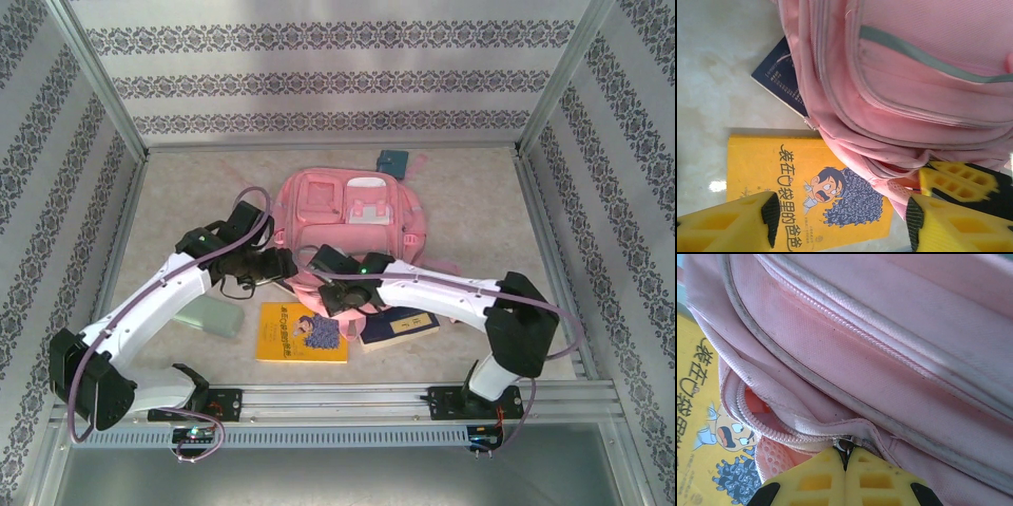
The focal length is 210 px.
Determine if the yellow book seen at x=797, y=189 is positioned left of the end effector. yes
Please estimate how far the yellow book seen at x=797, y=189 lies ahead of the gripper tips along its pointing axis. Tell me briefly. 110 mm more.
